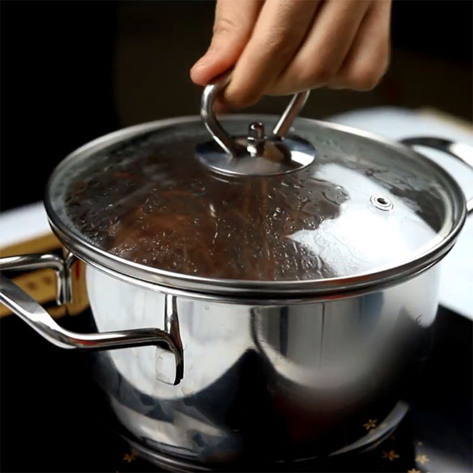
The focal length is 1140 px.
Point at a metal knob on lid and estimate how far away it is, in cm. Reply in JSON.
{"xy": [255, 142], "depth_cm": 62.8}
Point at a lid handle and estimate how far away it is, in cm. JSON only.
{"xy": [219, 128], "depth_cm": 61.3}
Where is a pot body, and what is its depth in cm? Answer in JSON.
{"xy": [263, 371], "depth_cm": 55.8}
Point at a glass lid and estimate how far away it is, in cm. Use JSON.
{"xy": [253, 213], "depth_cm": 57.9}
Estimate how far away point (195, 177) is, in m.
0.612
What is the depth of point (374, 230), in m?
0.577
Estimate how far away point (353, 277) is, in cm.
53.4
